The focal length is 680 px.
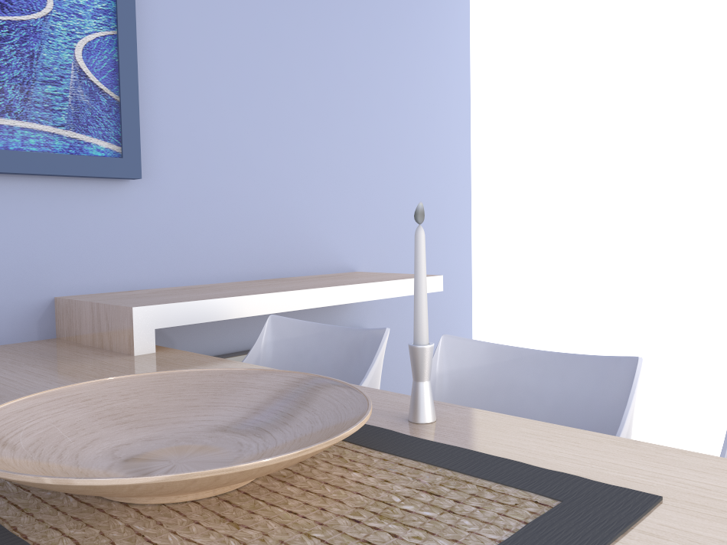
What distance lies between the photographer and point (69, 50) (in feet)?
6.38

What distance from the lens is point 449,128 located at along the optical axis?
3.41m

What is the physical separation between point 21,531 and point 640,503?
655mm

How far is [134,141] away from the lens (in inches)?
82.5

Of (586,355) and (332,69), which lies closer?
(586,355)

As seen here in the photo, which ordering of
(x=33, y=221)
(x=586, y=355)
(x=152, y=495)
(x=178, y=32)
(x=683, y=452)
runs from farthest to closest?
1. (x=178, y=32)
2. (x=33, y=221)
3. (x=586, y=355)
4. (x=683, y=452)
5. (x=152, y=495)

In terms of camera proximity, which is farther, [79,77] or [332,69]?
[332,69]

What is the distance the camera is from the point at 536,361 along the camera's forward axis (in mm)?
1391

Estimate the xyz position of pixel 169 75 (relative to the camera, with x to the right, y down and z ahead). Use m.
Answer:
(-0.65, -0.66, 2.26)

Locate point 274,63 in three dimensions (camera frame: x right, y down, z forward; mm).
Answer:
(-339, -794, 2580)

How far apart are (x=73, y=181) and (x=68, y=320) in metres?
0.42

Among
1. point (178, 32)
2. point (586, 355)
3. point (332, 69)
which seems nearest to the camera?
point (586, 355)

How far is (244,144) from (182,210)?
0.36 m

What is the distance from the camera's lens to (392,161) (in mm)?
3102

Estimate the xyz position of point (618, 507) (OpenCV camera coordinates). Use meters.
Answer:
(0.27, 0.25, 0.73)

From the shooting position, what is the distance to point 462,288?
3.54 meters

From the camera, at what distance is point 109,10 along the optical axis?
2028 mm

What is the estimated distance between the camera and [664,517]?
2.33 ft

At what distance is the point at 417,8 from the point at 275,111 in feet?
3.46

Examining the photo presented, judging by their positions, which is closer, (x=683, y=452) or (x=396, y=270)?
(x=683, y=452)

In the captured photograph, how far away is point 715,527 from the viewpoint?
68cm

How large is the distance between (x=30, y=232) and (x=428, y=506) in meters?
1.62

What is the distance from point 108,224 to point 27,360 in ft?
1.93
